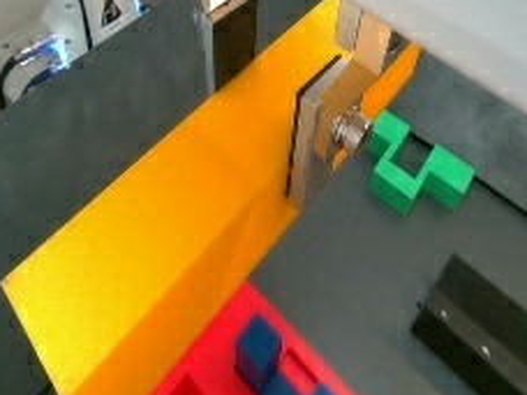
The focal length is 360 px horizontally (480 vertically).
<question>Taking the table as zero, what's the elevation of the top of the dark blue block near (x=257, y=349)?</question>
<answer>around 4 in</answer>
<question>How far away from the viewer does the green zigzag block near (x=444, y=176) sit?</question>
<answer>around 20 in</answer>
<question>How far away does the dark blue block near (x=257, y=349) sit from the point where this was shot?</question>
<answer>around 12 in</answer>
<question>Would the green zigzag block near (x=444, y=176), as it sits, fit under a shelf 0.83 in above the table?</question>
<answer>nope</answer>
